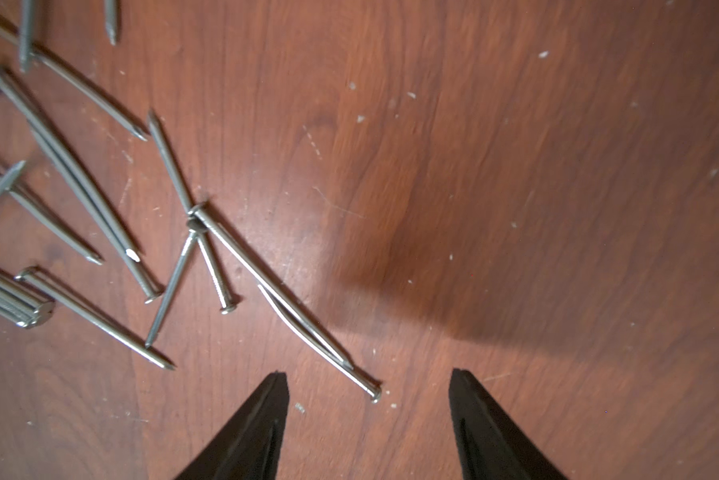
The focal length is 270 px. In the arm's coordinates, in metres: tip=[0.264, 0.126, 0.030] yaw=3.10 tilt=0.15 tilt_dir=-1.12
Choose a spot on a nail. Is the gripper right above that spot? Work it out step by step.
Nail: pixel (70, 302)
Where the gripper would land: (375, 345)
Gap right in the image ≈ -0.138 m
Gap up in the image ≈ 0.011 m
Image right, in the arm's axes = (cos(yaw), sin(yaw)) = (cos(3.10), sin(3.10)) = (-0.999, 0.042)
Image up, in the arm's axes = (-sin(yaw), cos(yaw)) = (-0.042, -0.999)
Move = gap right × image right + gap up × image up = -0.138 × (-0.999, 0.042) + 0.011 × (-0.042, -0.999) = (0.137, -0.017) m
New position = tip + move = (0.264, 0.126) + (0.137, -0.017) = (0.401, 0.109) m
Length of the move = √(0.137² + (-0.017)²) = 0.138 m
Lined up (within 0.02 m)? 0.138 ≥ 0.02, so no
